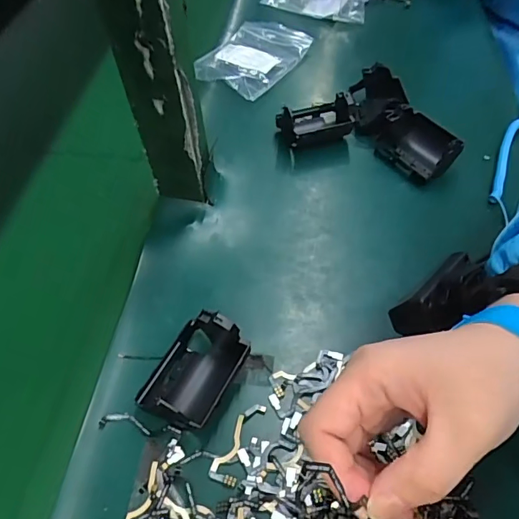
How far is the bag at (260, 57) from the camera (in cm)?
55.3
